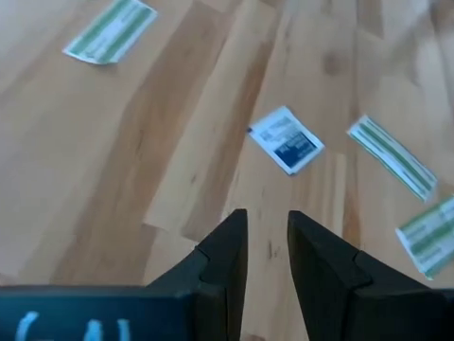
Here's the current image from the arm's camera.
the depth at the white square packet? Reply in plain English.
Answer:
Its depth is about 24.9 cm.
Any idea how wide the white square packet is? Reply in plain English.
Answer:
5.1 cm or so.
